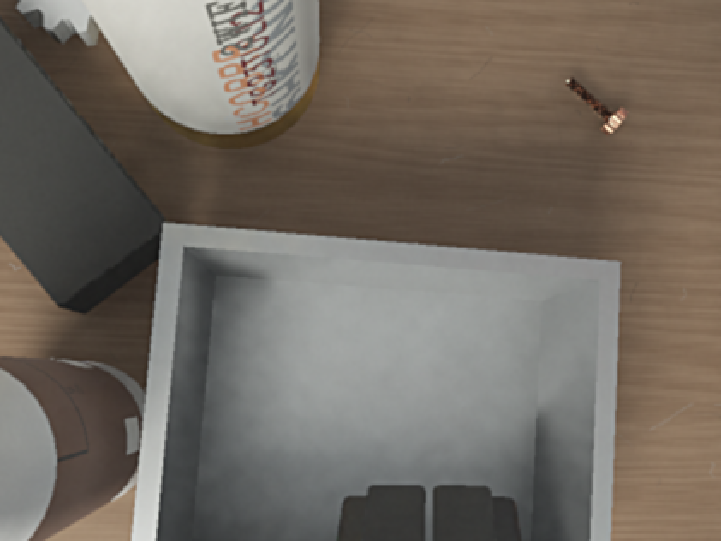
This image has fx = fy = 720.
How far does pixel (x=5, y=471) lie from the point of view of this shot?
It's roughly 120mm from the lens.
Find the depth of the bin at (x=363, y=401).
Roughly 218mm from the viewpoint.
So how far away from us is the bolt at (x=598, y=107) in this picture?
Roughly 232mm from the viewpoint.
